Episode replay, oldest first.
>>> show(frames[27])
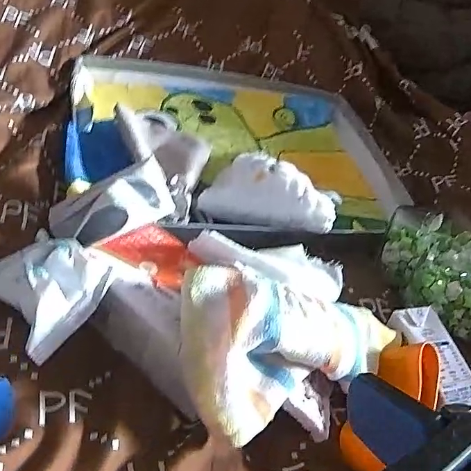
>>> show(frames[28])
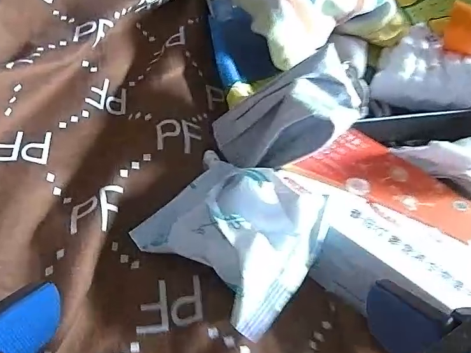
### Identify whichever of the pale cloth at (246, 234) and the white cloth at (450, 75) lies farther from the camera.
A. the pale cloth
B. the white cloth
B. the white cloth

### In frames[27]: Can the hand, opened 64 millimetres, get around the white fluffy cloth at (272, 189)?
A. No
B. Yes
A. No

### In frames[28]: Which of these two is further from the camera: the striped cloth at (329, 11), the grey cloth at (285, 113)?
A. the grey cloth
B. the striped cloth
B. the striped cloth

